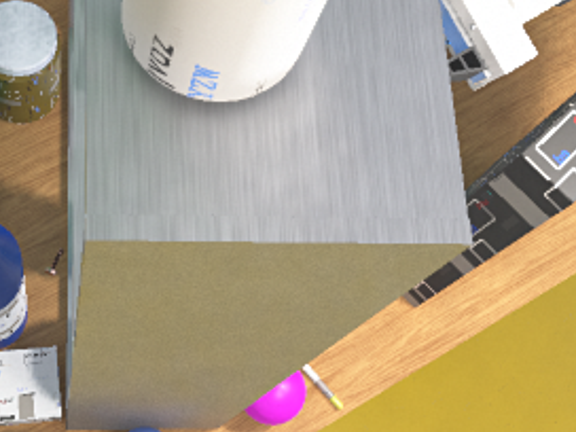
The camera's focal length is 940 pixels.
The box @ (x=13, y=388) — depth?
Answer: about 87.5 centimetres
Is pixel (x=7, y=422) nearer to the point the photo was taken from than pixel (x=320, y=162)? True or false?
Answer: false
Looking at this photo, would you say pixel (x=551, y=229) is nearer to the camera than pixel (x=153, y=1)? True or false?
Answer: false
How far is pixel (x=153, y=1) away from the box @ (x=13, y=388)?
Answer: about 63.6 centimetres
distance from pixel (x=68, y=66) to pixel (x=331, y=70)?
Answer: about 68.5 centimetres
When you look at this picture and think about how far things are from the camera, which would you say is nearer, pixel (x=314, y=316) or pixel (x=68, y=66)?
Answer: pixel (x=314, y=316)
